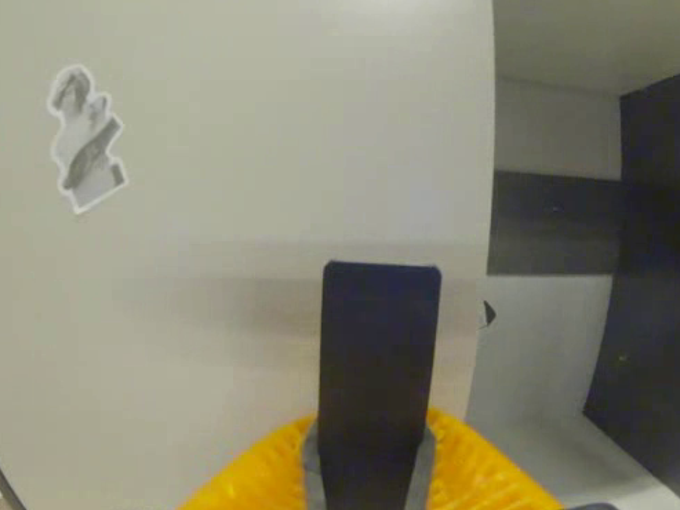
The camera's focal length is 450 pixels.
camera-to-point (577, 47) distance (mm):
277
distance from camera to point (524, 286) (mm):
440
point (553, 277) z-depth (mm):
438
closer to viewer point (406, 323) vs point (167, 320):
point (406, 323)
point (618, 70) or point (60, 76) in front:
point (60, 76)
